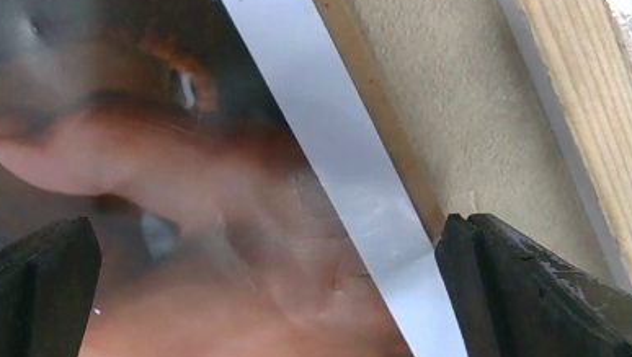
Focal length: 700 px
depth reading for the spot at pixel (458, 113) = 6.0 inches
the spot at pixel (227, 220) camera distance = 6.4 inches
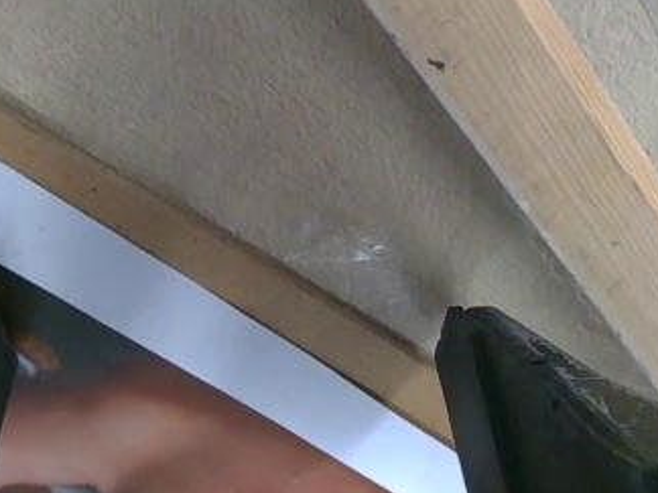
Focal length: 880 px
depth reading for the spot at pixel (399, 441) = 6.7 inches
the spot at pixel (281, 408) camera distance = 6.4 inches
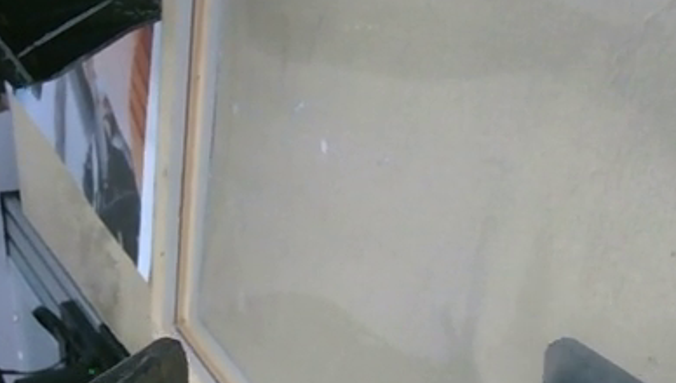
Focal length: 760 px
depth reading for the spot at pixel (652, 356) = 7.5 inches
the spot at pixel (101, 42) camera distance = 13.7 inches
